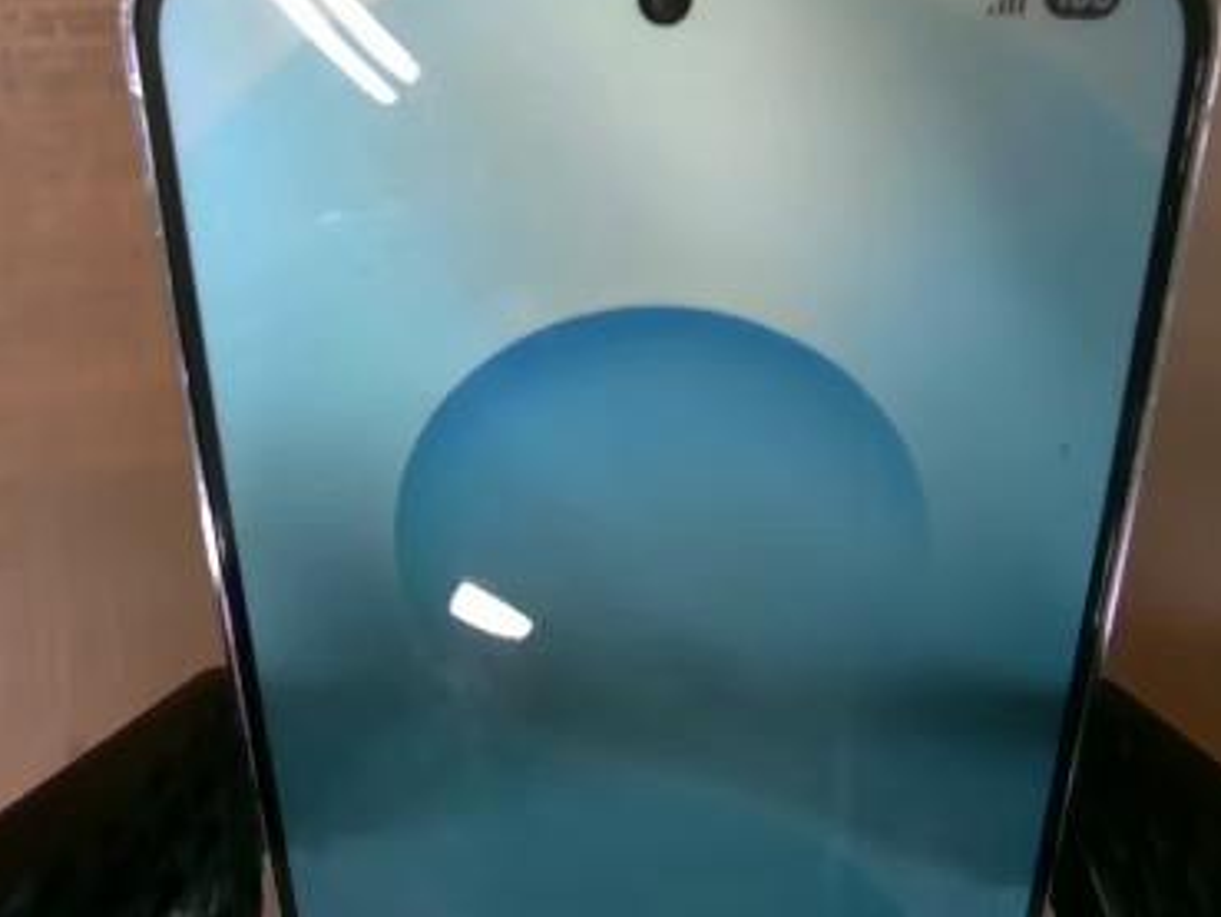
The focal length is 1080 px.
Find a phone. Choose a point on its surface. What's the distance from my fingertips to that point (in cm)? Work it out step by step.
Where the fingertips would meet: at (650, 734), depth ≈ 9.5 cm
Phone: at (670, 200), depth ≈ 7.5 cm
Ahead = object depth - fingertip depth = 7.5 - 9.5 = -2.0 cm
Right of the fingertips ≈ 0.2 cm
Down from the fingertips ≈ -4.4 cm
Straight-line distance = sqrt(ahead^2 + right^2 + down^2) = sqrt((-2.0)^2 + 0.2^2 + (-4.4)^2) = 4.8 cm
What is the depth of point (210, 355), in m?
0.079
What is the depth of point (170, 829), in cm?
7.5
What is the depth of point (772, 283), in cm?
7.7
